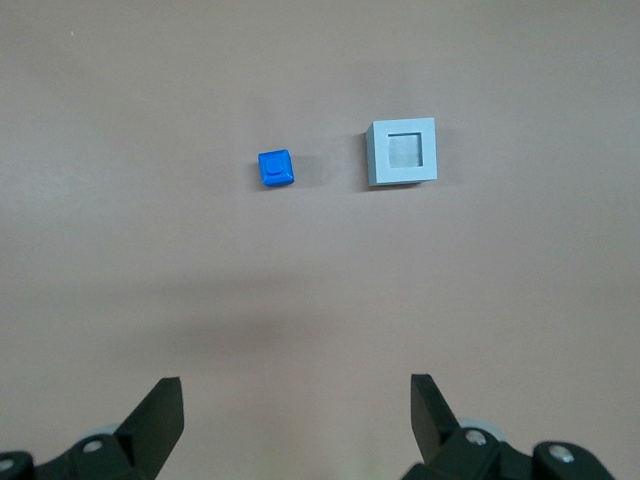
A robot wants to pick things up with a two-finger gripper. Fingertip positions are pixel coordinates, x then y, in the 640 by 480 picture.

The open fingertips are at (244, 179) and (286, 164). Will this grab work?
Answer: No

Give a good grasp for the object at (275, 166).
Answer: [[255, 172], [298, 165]]

